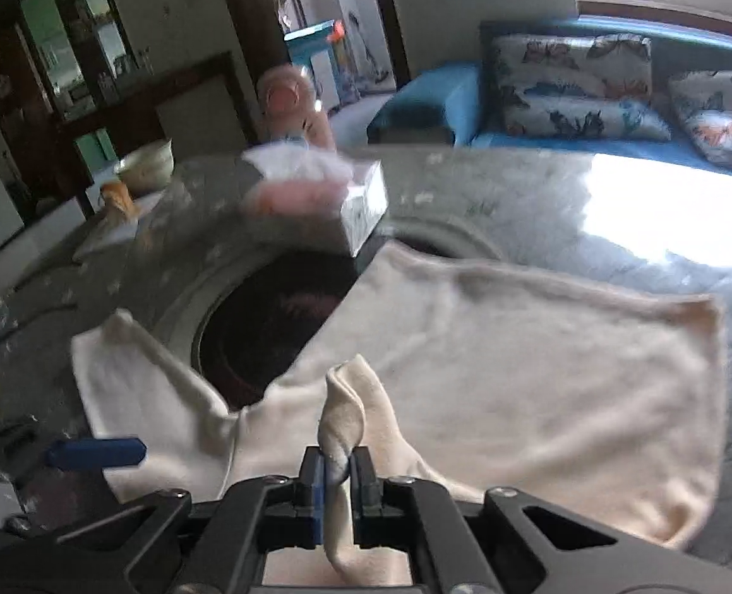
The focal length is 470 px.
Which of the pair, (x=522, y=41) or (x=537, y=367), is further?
(x=522, y=41)

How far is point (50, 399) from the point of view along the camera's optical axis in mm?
348

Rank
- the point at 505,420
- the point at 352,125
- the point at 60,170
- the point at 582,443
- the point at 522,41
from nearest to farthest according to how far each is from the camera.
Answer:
the point at 582,443, the point at 505,420, the point at 522,41, the point at 352,125, the point at 60,170

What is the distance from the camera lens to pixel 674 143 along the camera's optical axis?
4.147 feet

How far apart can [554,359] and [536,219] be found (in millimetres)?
187

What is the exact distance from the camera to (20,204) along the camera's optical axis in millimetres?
3373

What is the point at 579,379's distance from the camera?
10.05 inches

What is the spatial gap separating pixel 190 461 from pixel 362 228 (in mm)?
258

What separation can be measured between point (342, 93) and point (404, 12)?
5.986 ft

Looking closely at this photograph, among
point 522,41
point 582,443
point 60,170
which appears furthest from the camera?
point 60,170

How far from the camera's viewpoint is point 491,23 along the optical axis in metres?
1.606

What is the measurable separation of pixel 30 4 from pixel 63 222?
7.022ft

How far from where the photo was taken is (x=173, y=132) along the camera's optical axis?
2476 mm

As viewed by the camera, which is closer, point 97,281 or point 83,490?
point 83,490

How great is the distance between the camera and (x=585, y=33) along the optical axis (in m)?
1.429

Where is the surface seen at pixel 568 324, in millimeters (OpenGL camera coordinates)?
(136, -16, -295)

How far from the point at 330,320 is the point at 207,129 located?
2.489 meters

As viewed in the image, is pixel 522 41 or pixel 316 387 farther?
pixel 522 41

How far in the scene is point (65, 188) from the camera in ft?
11.660

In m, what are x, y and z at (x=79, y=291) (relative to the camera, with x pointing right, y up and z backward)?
(-0.352, 0.015, -0.502)

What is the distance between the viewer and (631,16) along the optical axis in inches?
59.30

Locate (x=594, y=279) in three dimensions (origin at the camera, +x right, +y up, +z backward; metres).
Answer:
(0.177, 0.017, -0.334)

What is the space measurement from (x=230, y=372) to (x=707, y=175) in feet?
1.845
